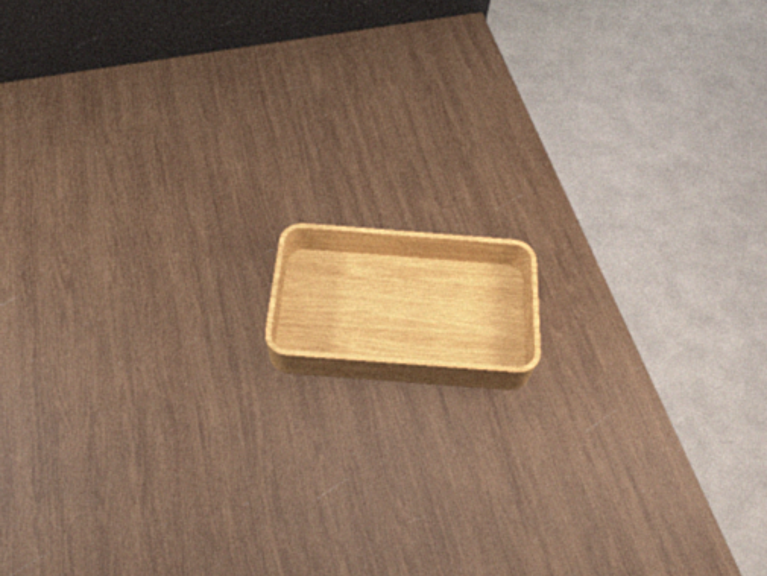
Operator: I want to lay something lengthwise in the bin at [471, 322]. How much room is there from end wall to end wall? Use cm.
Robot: 32.9
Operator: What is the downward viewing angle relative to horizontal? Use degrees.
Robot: 61
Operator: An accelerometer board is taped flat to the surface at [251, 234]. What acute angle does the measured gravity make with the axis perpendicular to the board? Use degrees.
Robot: 0
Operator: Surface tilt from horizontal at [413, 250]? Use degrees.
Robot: 89
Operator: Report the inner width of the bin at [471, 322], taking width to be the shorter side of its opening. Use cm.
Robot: 18.0
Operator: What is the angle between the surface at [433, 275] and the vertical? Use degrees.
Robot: 90
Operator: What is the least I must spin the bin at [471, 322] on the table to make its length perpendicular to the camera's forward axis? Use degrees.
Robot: 4
